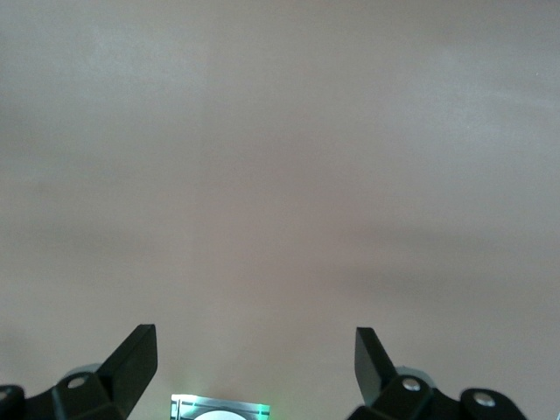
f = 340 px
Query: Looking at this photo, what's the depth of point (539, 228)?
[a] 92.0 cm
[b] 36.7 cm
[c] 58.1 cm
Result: c
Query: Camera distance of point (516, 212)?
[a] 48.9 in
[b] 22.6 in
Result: b
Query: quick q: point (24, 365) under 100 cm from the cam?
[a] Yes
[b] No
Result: a
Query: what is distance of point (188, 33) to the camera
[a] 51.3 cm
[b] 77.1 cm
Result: a
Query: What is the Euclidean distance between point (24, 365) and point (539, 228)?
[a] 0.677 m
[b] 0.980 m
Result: b
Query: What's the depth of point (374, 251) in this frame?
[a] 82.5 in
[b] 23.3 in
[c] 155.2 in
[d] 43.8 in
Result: b
